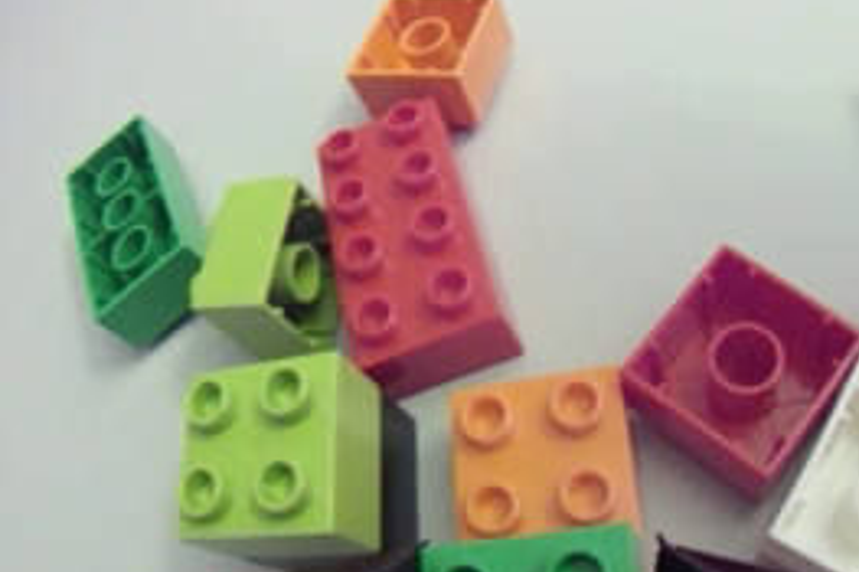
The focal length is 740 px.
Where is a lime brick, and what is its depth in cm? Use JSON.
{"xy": [285, 416], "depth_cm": 11.8}
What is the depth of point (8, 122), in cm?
25.5
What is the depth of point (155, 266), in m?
0.162
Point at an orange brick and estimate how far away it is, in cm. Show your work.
Pixel: (540, 433)
Edge pixels: (454, 460), (630, 444)
Size in the image = sqrt((630 - 454)^2 + (460 - 444)^2) = 177 px
Actual size: about 3.0 cm
Distance = focal length * actual size / size in the image = 740 * 3.0 / 177 = 12.5 cm
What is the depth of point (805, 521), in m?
0.110
